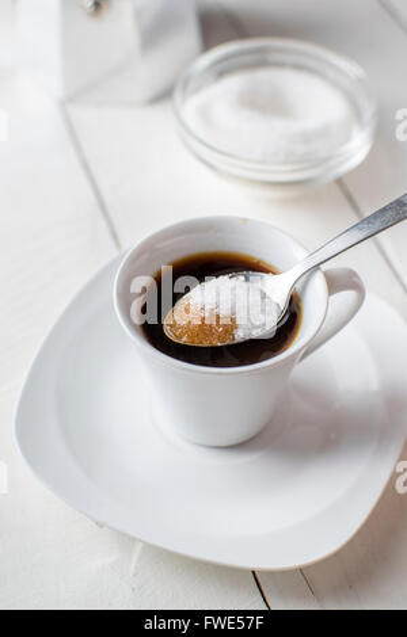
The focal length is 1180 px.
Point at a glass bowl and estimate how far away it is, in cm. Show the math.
Location: (292, 60)
Edge pixels: (175, 88), (375, 128)
Size in the image = √((375 - 175)² + (128 - 88)²) = 204 px
True size ≈ 8.7 cm
Depth = focal length × true size / size in the image = 1180 × 8.7 / 204 = 50.3 cm
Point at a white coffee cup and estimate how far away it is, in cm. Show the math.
Location: (244, 385)
Edge pixels: (187, 439), (269, 225)
Size in the image = √((269 - 187)² + (439 - 225)²) = 229 px
True size ≈ 7.2 cm
Depth = focal length × true size / size in the image = 1180 × 7.2 / 229 = 37.1 cm
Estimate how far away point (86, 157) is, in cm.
49.7
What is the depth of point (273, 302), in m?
0.378
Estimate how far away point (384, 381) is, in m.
0.395
